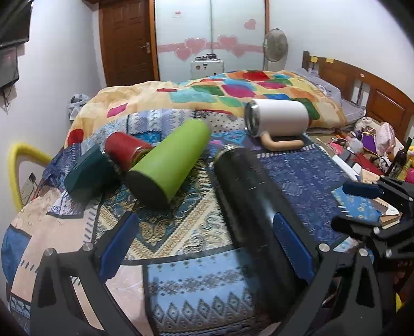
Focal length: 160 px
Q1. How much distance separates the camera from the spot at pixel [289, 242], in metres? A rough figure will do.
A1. 0.08

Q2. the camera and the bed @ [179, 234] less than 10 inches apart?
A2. yes

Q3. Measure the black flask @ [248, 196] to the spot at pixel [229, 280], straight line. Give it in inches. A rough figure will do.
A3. 3

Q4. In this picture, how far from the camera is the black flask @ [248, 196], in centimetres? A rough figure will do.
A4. 15

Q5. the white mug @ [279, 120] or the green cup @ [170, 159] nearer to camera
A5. green cup

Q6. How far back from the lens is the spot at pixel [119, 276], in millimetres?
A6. 130

